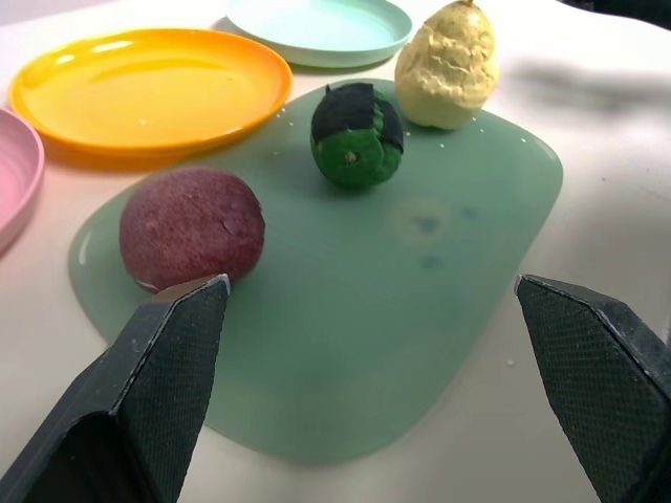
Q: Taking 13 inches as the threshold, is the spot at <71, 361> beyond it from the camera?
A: No.
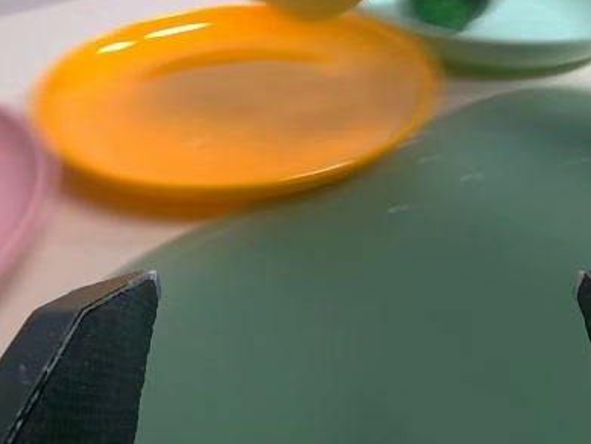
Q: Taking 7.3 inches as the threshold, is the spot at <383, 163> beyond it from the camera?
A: Yes.
